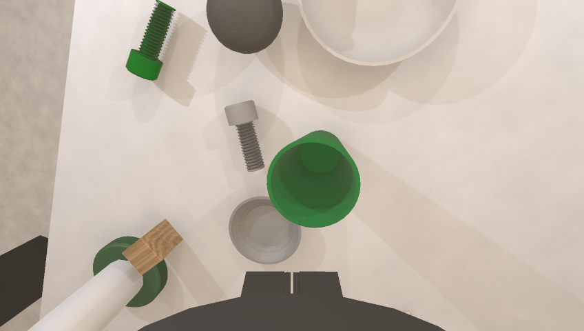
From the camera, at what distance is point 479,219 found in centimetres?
33.1

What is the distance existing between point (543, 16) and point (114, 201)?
0.483 metres

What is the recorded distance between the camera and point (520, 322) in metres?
0.353

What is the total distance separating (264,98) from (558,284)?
36.8 cm

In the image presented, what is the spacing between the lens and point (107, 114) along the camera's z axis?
360mm

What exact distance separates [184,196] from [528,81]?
0.372 meters

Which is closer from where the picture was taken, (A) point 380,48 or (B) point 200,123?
(A) point 380,48

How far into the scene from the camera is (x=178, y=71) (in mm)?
336

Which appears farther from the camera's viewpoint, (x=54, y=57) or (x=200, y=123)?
(x=54, y=57)

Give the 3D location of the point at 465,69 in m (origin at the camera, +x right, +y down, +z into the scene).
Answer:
(0.163, -0.090, 0.298)

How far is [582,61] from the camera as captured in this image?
0.929 ft

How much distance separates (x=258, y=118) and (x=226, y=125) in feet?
0.119

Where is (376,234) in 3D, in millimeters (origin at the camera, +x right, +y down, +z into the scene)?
(93, 77, 351)

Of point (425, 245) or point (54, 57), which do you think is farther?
point (54, 57)

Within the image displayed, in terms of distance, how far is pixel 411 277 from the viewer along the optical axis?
35.8cm

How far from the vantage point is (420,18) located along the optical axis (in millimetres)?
283

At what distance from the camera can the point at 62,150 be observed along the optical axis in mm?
379
